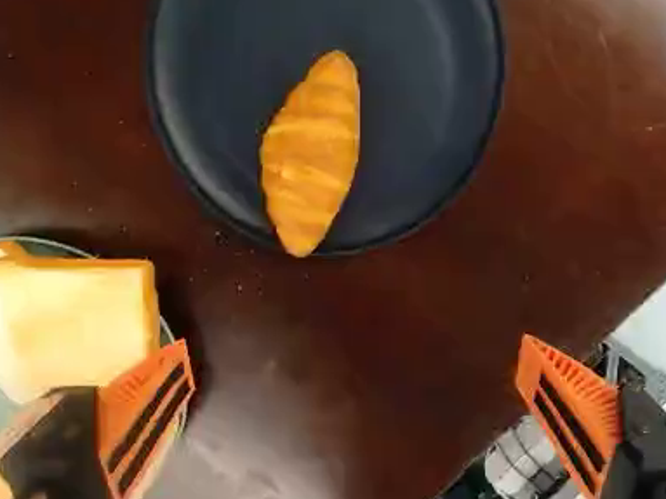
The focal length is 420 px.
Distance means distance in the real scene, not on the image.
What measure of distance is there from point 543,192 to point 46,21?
0.401m

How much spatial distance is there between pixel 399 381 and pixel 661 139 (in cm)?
28.6

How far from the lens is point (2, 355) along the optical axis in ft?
1.183

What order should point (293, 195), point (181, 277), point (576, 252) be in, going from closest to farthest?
point (293, 195)
point (576, 252)
point (181, 277)

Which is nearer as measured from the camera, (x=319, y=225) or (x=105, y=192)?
(x=319, y=225)

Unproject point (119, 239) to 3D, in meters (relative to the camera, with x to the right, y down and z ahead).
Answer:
(-0.180, -0.008, 0.358)

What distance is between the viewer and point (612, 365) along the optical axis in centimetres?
68.6

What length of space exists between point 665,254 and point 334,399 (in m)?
0.304

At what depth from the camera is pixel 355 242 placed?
330mm

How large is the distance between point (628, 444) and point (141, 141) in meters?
0.357

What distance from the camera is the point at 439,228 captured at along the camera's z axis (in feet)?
1.092

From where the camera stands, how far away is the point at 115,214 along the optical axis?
354 mm

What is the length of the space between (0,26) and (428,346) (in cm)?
42.2

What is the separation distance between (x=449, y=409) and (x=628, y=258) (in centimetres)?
19.8

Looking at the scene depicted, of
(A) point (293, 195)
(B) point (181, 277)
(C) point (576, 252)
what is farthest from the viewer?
(B) point (181, 277)

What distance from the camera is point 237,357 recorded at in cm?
37.3

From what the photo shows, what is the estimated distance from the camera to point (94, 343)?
33.5cm

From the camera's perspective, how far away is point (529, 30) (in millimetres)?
297

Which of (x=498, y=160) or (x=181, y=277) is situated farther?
(x=181, y=277)

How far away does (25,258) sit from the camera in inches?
12.89

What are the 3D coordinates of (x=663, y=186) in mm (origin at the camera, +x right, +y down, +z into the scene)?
(259, -49, 311)

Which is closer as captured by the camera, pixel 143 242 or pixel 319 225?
pixel 319 225

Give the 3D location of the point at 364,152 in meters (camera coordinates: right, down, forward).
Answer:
(0.024, -0.075, 0.321)
